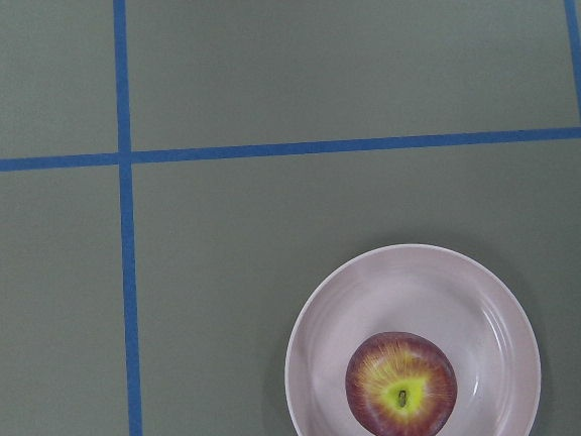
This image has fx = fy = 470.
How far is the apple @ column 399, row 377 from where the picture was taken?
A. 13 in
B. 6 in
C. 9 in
A.
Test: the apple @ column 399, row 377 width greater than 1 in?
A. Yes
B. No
A.
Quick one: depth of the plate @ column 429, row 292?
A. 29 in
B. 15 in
B.
